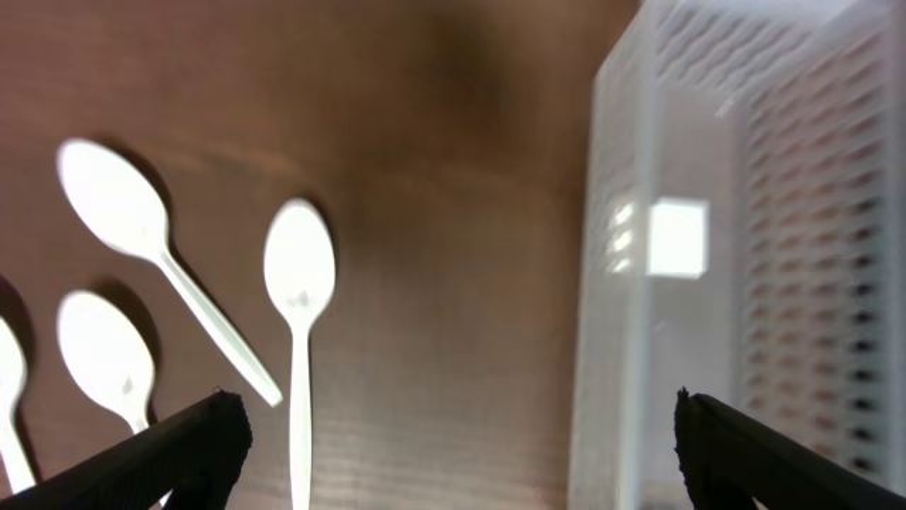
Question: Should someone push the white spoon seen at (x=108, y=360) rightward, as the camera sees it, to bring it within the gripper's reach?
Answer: yes

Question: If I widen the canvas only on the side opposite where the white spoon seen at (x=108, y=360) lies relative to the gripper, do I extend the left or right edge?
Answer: right

